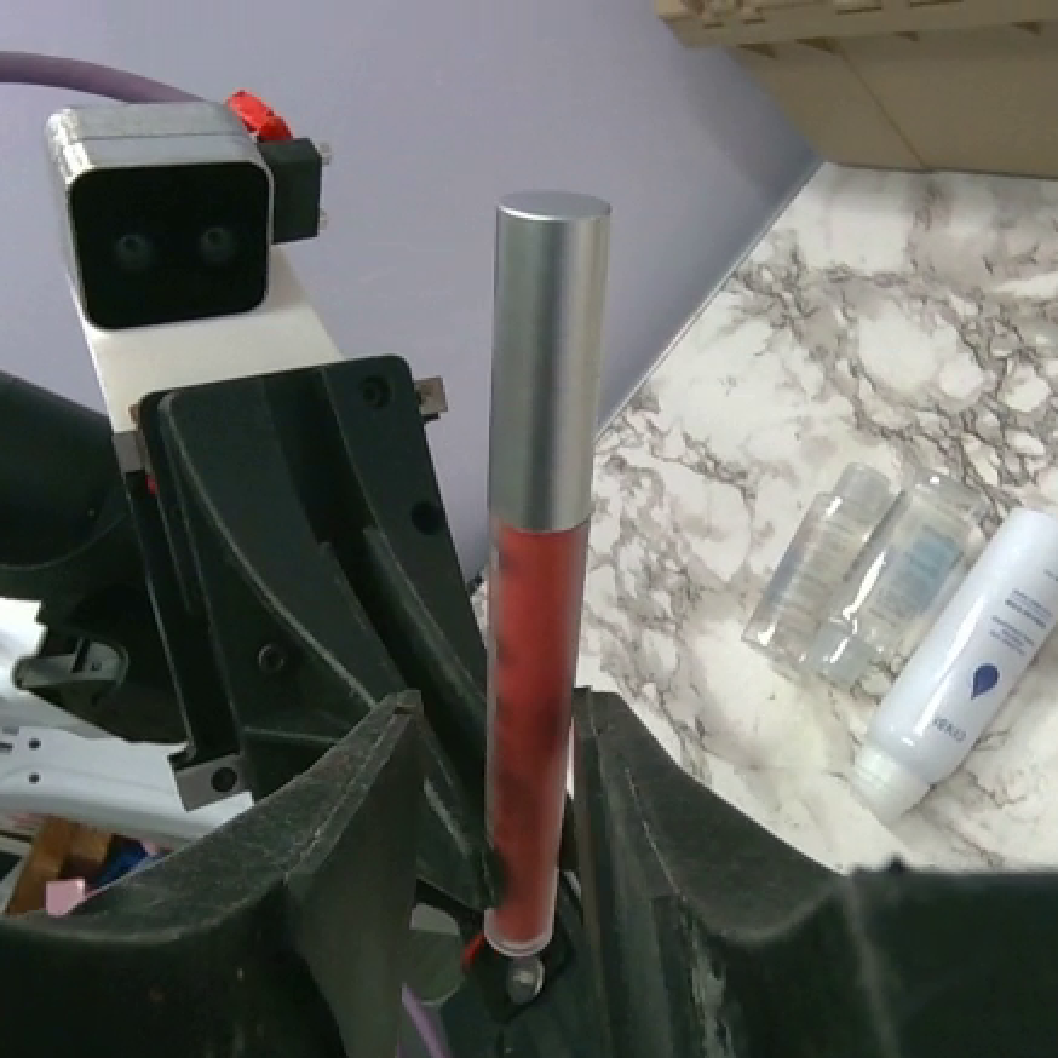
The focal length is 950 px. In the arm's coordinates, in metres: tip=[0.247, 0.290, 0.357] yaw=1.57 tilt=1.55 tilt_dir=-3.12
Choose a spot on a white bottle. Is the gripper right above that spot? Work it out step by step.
White bottle: pixel (1035, 567)
Going straight down, the gripper lands at: (502, 712)
Offset right in the image ≈ 0.032 m
Offset up in the image ≈ 0.189 m
Image right, in the arm's axes = (cos(yaw), sin(yaw)) = (cos(1.57), sin(1.57)) = (0.001, 1.000)
Image up, in the arm's axes = (-sin(yaw), cos(yaw)) = (-1.000, 0.001)
Move = offset right * image right + offset up * image up = 0.032 * (0.001, 1.000) + 0.189 * (-1.000, 0.001) = (-0.189, 0.032) m
Goal = tip + move = (0.247, 0.290) + (-0.189, 0.032) = (0.058, 0.322) m
Length of the move = sqrt((-0.189)^2 + 0.032^2) = 0.192 m
Lined up (within 0.02 m)? 0.192 >= 0.02, so no
